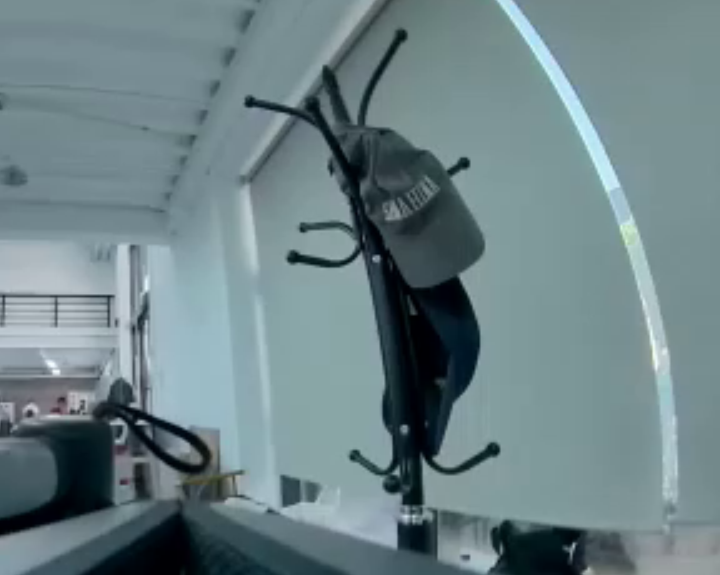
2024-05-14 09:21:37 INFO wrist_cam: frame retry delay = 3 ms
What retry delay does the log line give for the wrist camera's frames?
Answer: The log line gives a frame retry delay of 3 ms.
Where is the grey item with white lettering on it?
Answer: The grey cap is hanging on the black coat rack.
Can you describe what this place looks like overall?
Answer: It is a bright indoor space with a white ridged ceiling and a large pale panel or blind behind a black coat stand with caps on it. On the left, the view opens to a further area with an upper-level railing. Dark, blurry equipment fills the lower left foreground.
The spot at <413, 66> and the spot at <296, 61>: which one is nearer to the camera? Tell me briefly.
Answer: That's the spot at <413, 66>.
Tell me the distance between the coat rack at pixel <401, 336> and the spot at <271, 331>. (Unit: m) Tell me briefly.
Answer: It's about 1.55 m.
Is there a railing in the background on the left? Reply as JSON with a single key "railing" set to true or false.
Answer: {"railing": true}
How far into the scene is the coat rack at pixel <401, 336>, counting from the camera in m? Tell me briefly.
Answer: The coat rack at pixel <401, 336> sits about 0.56 m away.
